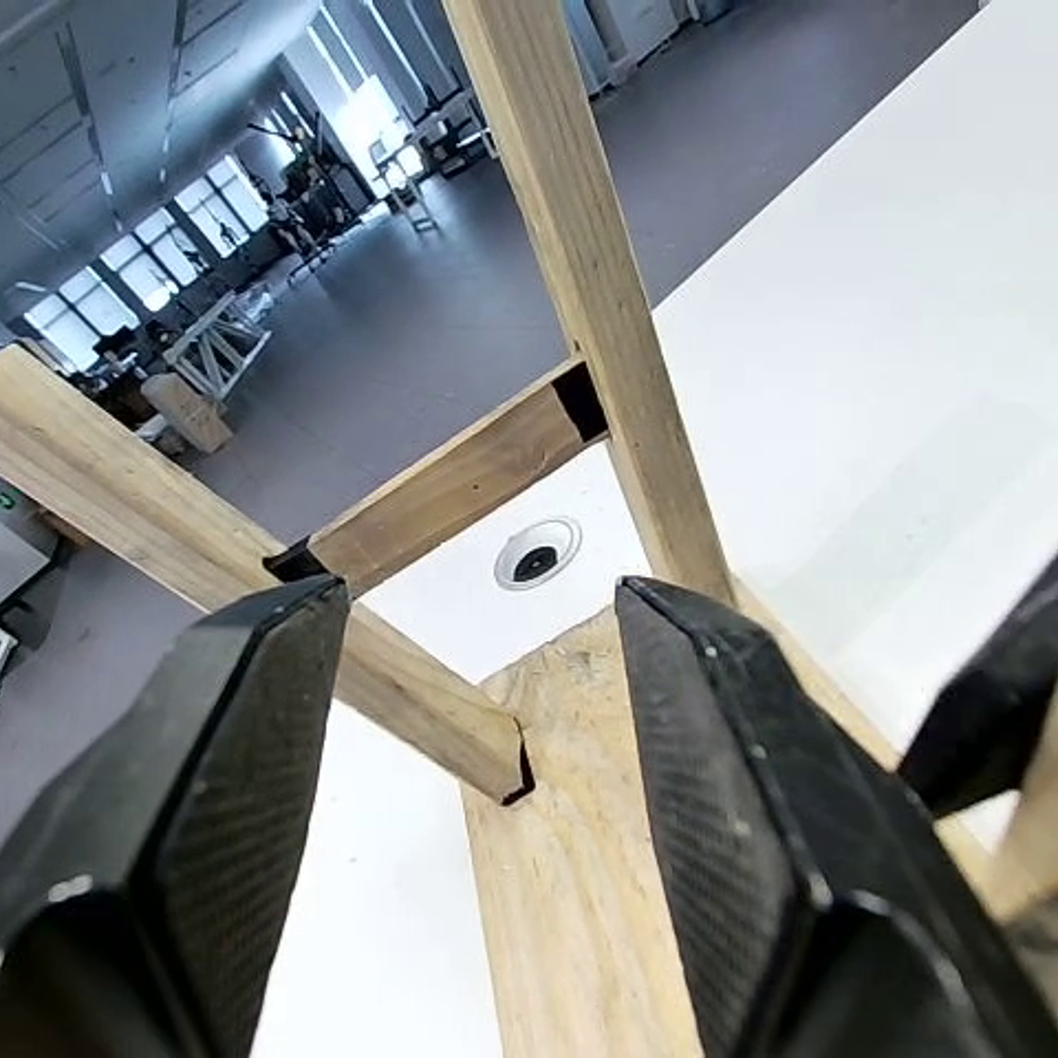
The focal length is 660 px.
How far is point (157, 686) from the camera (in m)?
0.066
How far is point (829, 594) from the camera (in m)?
0.238
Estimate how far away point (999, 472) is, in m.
0.235
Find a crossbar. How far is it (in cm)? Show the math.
Position in the image: (455, 474)
Opposite edges: (443, 448), (487, 514)
Size in the image = √((487 − 443)² + (514 − 448)²) = 79 px
True size ≈ 2.1 cm
Distance = focal length × true size ÷ size in the image = 660 × 2.1 ÷ 79 = 17.5 cm
